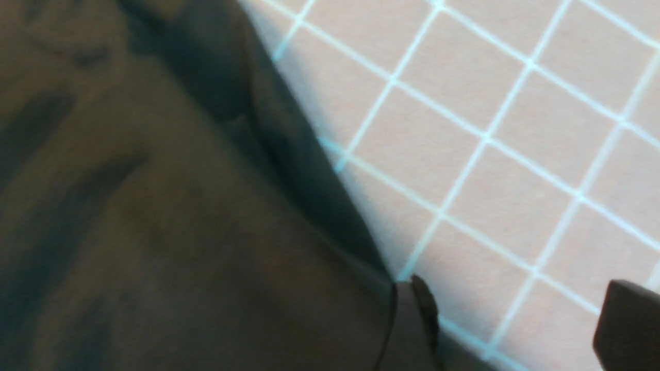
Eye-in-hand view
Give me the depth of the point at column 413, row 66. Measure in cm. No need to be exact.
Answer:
21 centimeters
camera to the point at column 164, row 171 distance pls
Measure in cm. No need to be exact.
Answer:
18 centimeters
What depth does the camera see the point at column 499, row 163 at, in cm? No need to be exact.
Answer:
21 centimeters
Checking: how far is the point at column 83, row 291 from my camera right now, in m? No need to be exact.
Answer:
0.18 meters
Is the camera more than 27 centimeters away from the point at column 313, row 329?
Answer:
No
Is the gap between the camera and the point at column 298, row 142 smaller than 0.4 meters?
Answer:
Yes
